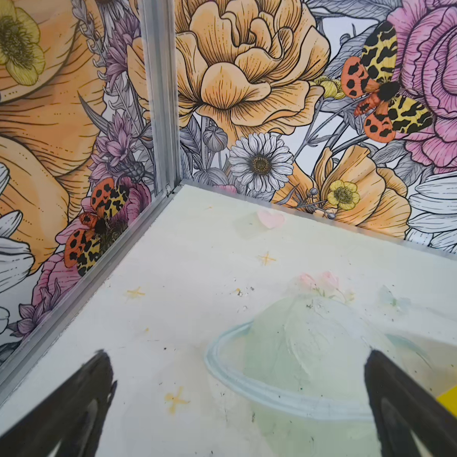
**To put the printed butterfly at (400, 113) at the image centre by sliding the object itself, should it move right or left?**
Left.

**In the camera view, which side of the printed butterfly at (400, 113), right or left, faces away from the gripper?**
Right.

